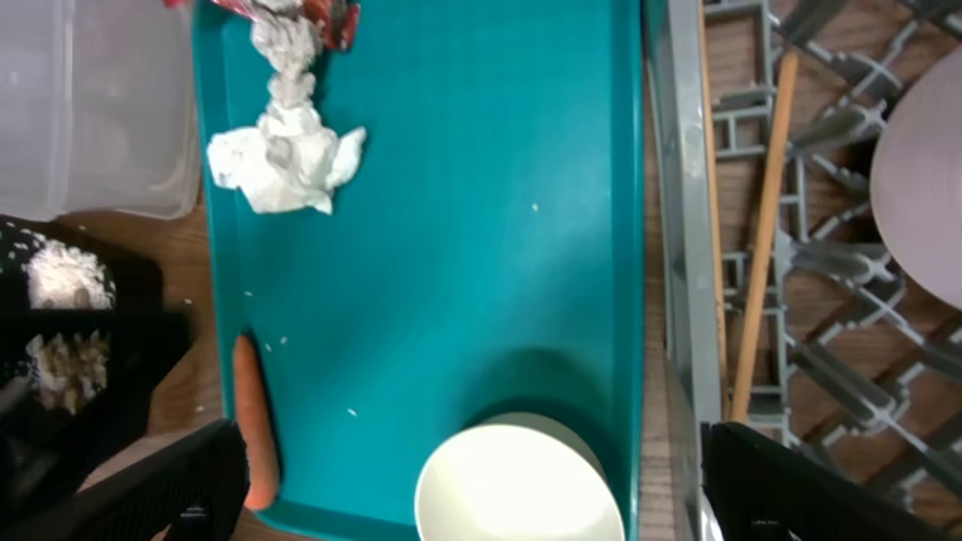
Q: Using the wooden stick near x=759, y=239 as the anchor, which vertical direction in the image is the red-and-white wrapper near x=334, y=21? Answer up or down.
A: Up.
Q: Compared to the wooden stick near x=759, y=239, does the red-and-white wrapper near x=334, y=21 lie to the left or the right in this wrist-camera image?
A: Left.
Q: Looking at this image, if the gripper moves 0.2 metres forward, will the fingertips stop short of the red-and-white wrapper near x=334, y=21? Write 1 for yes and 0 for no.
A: 1
